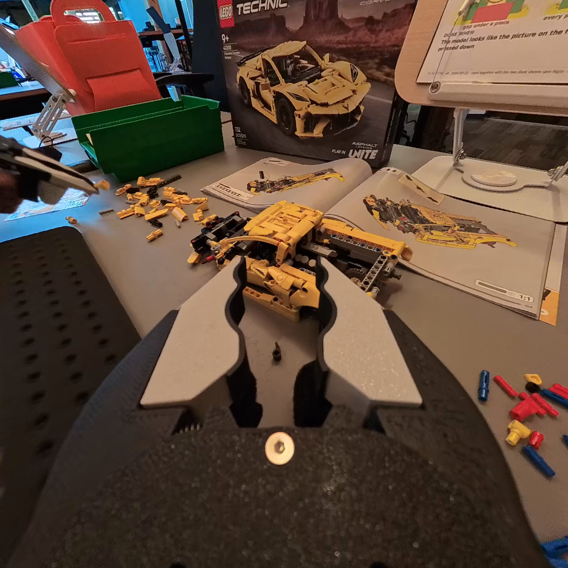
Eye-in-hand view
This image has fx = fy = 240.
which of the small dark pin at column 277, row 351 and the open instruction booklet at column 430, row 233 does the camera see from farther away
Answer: open instruction booklet
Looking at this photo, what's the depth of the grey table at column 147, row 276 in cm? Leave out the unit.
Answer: 29.9
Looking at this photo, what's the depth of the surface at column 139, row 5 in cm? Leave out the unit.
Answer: 398.7
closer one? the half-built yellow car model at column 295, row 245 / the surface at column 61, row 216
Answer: half-built yellow car model at column 295, row 245
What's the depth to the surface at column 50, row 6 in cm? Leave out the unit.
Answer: 67.3
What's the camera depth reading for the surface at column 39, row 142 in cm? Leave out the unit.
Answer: 81.7
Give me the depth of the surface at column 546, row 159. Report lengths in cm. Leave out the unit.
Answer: 197.7
